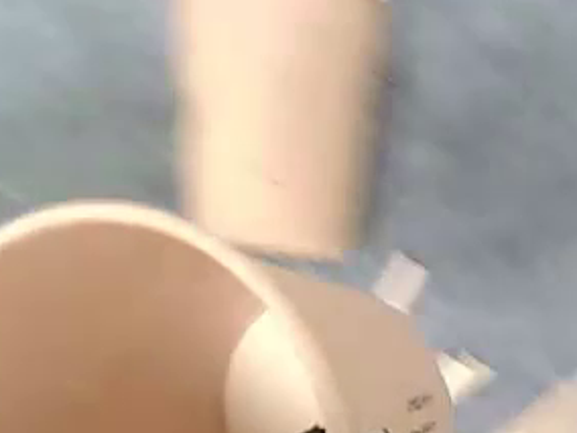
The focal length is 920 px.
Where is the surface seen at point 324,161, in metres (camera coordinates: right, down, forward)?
(0.012, -0.018, 0.305)

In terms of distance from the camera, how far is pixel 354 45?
1.009ft

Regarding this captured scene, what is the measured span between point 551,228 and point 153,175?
154 millimetres

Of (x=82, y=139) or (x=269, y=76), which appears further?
(x=82, y=139)

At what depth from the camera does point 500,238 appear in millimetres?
323

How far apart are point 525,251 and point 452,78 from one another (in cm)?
7.1

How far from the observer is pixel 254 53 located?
0.298 metres

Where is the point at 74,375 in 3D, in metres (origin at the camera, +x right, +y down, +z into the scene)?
(-0.042, 0.032, 0.186)

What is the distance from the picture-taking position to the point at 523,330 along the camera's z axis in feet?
1.027

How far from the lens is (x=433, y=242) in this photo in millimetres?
330

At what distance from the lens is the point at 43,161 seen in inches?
15.12

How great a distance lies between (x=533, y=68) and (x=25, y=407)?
0.229 meters

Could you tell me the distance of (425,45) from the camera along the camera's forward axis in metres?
0.349

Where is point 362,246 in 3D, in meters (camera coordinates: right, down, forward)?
(0.027, 0.011, 0.337)

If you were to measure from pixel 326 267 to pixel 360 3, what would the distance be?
0.306ft

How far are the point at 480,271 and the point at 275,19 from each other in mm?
111

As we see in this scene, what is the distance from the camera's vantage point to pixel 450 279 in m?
0.325

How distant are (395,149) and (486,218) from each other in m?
0.043

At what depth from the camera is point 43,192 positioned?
1.249 feet
